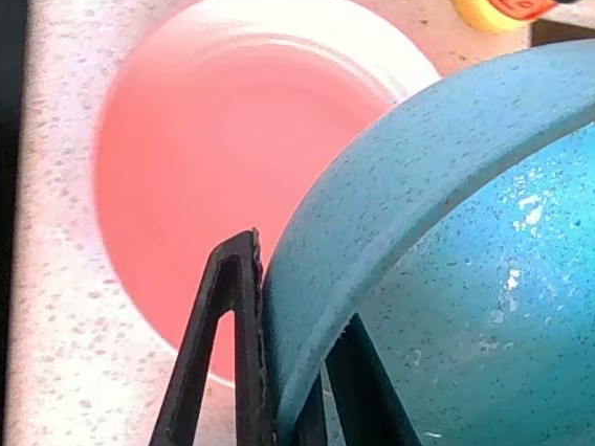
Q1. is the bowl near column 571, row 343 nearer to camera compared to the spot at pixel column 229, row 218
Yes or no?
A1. Yes

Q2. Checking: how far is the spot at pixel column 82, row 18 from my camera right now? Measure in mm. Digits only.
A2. 336

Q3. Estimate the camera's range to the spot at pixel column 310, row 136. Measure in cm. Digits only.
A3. 37.1

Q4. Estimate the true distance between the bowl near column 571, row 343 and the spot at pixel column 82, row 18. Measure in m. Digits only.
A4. 0.272

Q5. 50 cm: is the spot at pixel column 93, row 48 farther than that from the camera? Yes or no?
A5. No

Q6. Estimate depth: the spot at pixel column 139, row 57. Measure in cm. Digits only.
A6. 32.1

